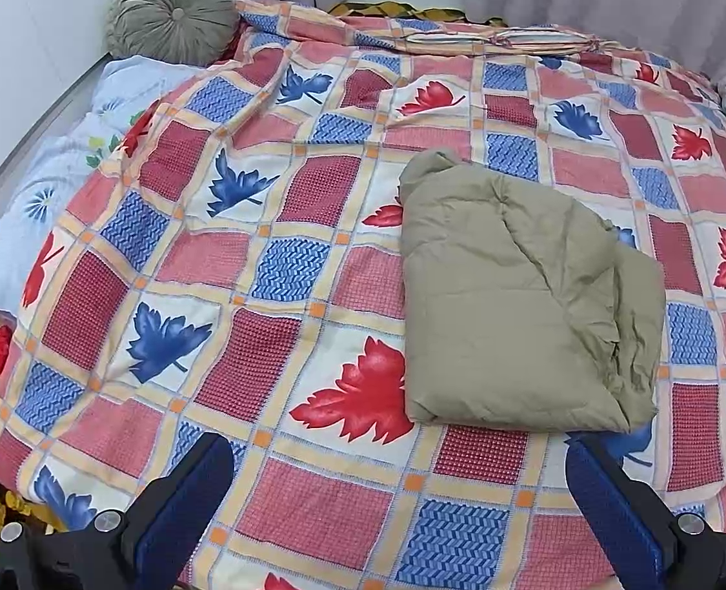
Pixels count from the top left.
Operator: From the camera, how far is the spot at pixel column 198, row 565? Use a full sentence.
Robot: In this image, the depth of the spot at pixel column 198, row 565 is roughly 33.7 cm.
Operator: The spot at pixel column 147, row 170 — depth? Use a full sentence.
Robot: Relative to the camera, the spot at pixel column 147, row 170 sits at a depth of 57.0 cm.
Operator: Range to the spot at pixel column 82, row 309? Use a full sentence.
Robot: The estimated depth of the spot at pixel column 82, row 309 from the camera is 45.6 cm.
